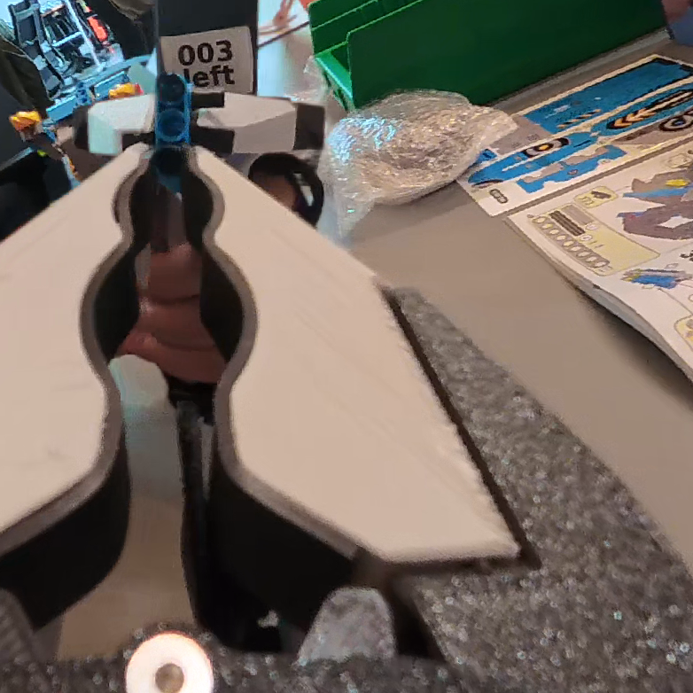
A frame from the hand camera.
Need to know if the spot at pixel column 238, row 165 is further from the camera than the spot at pixel column 270, row 536. Write 1 for yes and 0 for no.
Answer: 1
Which one is closer up, the spot at pixel column 678, row 239 or the spot at pixel column 110, row 504? Use a full sentence.
Answer: Of the spot at pixel column 678, row 239 and the spot at pixel column 110, row 504, the lower depth value goes to the spot at pixel column 110, row 504.
Given the spot at pixel column 226, row 242 and the spot at pixel column 610, row 414, return the one closer to the camera. Use a full sentence.
Answer: Of the spot at pixel column 226, row 242 and the spot at pixel column 610, row 414, the camera is closer to the spot at pixel column 226, row 242.
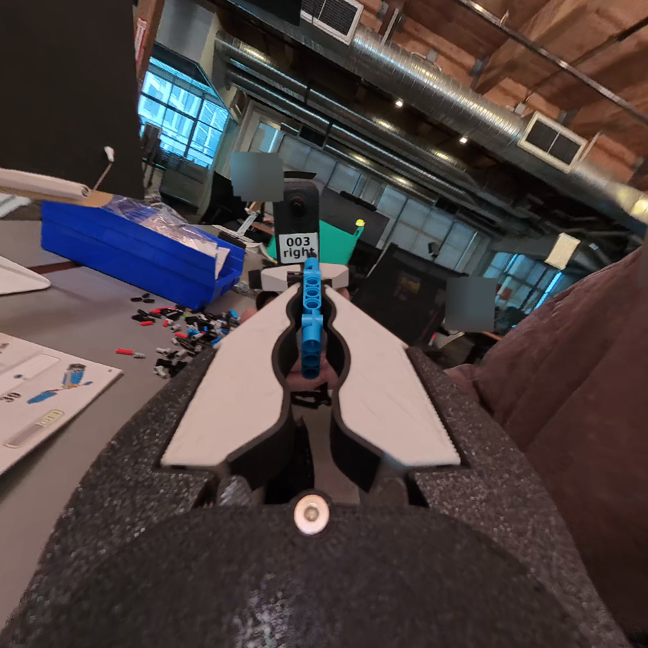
Need to know if the spot at pixel column 7, row 522 is further from the camera than the spot at pixel column 444, row 105. Write 1 for yes and 0 for no.
Answer: 0
Which one is closer up, the spot at pixel column 141, row 314 or the spot at pixel column 513, row 154? Use a full sentence.
Answer: Of the spot at pixel column 141, row 314 and the spot at pixel column 513, row 154, the lower depth value goes to the spot at pixel column 141, row 314.
Given the spot at pixel column 560, row 44 and the spot at pixel column 110, row 404, return the one closer to the camera. Use a full sentence.
Answer: Of the spot at pixel column 560, row 44 and the spot at pixel column 110, row 404, the camera is closer to the spot at pixel column 110, row 404.
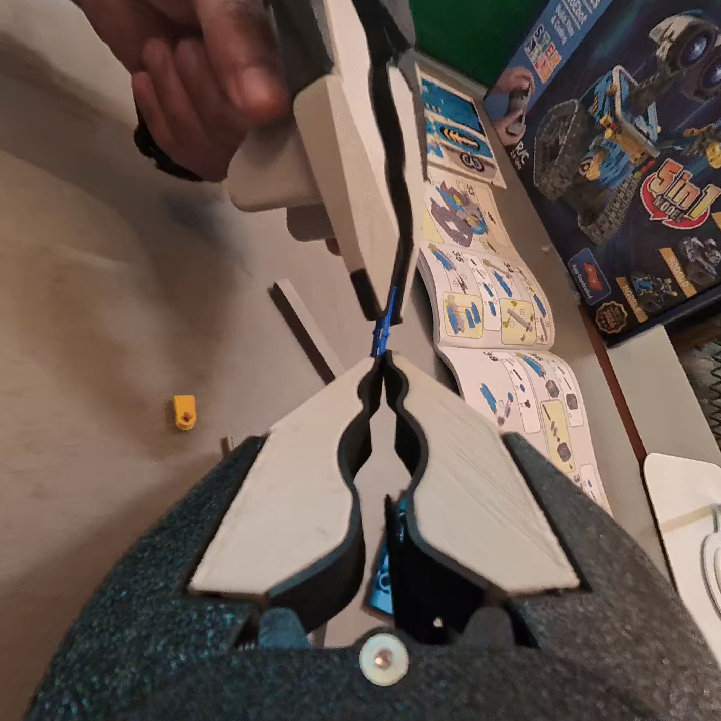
Need to know if the spot at pixel column 91, row 167 is further from the camera than the spot at pixel column 596, row 86. Write 1 for yes and 0 for no.
Answer: 0
Which one is closer up, the spot at pixel column 512, row 264 or the spot at pixel column 335, row 589? Use a full sentence.
Answer: Of the spot at pixel column 512, row 264 and the spot at pixel column 335, row 589, the lower depth value goes to the spot at pixel column 335, row 589.
Given the spot at pixel column 59, row 109 and the spot at pixel column 294, row 596, return the one closer to the camera. Use a full sentence.
Answer: Of the spot at pixel column 59, row 109 and the spot at pixel column 294, row 596, the camera is closer to the spot at pixel column 294, row 596.
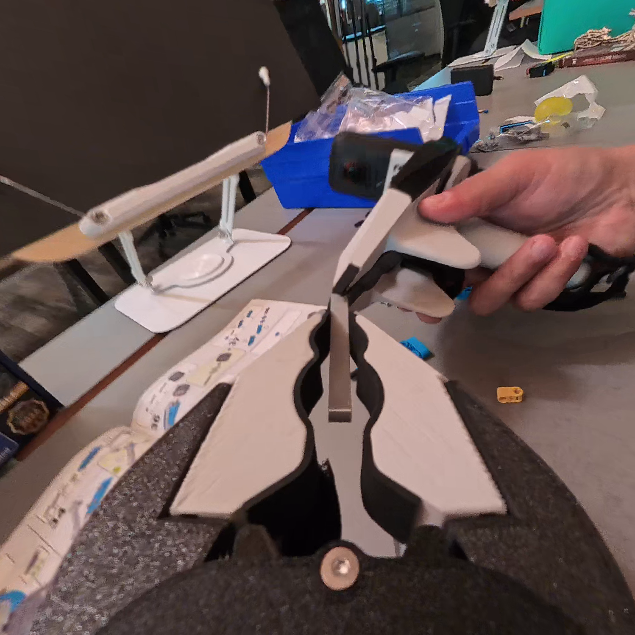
Need to know if the spot at pixel column 51, row 590 is further from the camera than the spot at pixel column 520, row 448. Write 1 for yes and 0 for no.
Answer: 1
Which one is closer up, the spot at pixel column 534, row 11 or the spot at pixel column 234, row 147? Use a full sentence.
Answer: Of the spot at pixel column 534, row 11 and the spot at pixel column 234, row 147, the lower depth value goes to the spot at pixel column 234, row 147.
Given the spot at pixel column 15, row 287 and the spot at pixel column 301, row 155, return the one closer to the camera. Use a full sentence.
Answer: Of the spot at pixel column 15, row 287 and the spot at pixel column 301, row 155, the camera is closer to the spot at pixel column 301, row 155.
